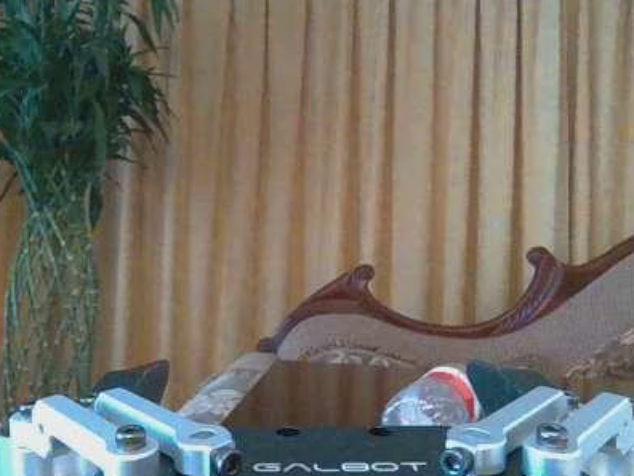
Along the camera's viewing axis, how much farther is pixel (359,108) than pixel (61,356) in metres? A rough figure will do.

About 0.4 metres.

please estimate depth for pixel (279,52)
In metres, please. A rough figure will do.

Depth: 2.6 metres.

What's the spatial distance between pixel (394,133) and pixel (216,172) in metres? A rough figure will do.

Roughly 0.8 metres in a straight line.

